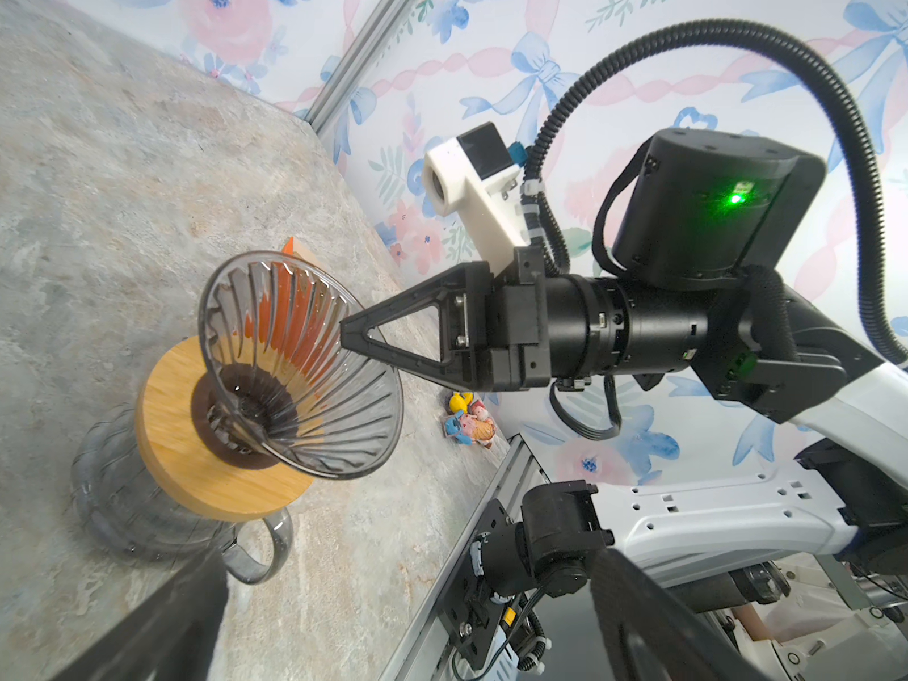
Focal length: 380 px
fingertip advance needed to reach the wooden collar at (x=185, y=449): 8 centimetres
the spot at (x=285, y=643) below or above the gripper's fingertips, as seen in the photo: below
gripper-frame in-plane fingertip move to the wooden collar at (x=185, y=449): left 11 centimetres, then down 3 centimetres
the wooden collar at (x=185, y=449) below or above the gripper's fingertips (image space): above
